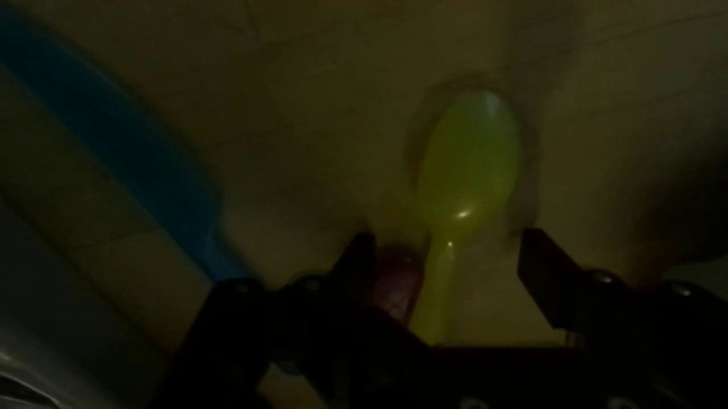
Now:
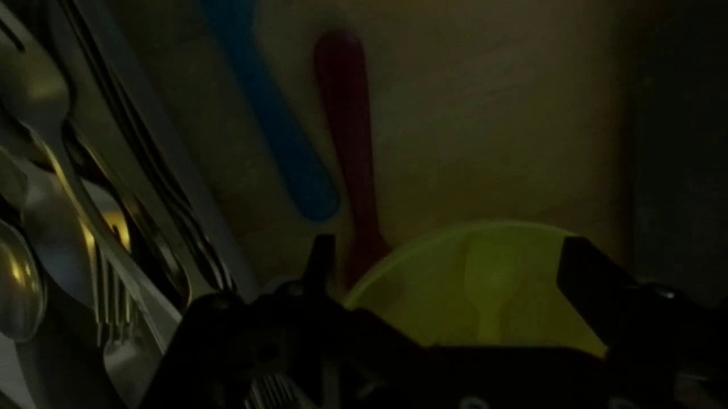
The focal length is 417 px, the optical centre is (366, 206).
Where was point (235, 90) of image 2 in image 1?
[186, 275]
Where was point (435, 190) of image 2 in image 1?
hidden
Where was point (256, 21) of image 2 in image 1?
[211, 216]
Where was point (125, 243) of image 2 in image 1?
out of view
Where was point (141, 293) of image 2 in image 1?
out of view
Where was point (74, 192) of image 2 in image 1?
out of view
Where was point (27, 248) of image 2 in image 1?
out of view
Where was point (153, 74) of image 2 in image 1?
[82, 265]
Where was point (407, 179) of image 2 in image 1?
hidden
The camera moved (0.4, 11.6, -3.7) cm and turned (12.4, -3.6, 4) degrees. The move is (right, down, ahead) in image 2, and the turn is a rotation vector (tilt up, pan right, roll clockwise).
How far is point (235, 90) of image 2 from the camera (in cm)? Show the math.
In image 1: (186, 275)
Lens distortion: small
Corrected for the turn = (186, 275) rotated by (-12.4, 3.6, -4) degrees = (215, 382)
Shift in y = 382 - 90 = 292 px
Pixels from centre = 382 - 206 = 176 px
Depth = (focal length * move down - pixels from centre * move ahead) / shift = (417 * 11.6 - 176 * (-3.7)) / 292 = (4837.2 - (-651.2)) / 292 = 5488.4 / 292 = 18.8 cm
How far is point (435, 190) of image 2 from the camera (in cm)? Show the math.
In image 1: hidden, so can't triangulate
Depth ≈ 22.0 cm
